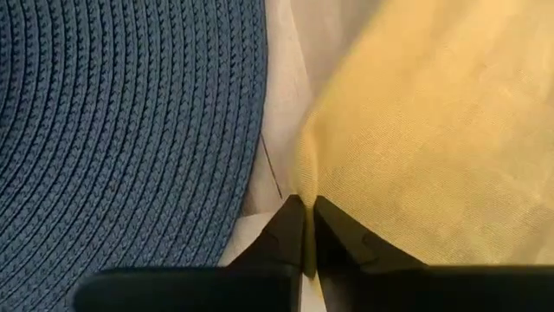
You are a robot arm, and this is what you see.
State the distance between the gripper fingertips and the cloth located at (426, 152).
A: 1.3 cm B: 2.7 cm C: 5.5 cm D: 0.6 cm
C
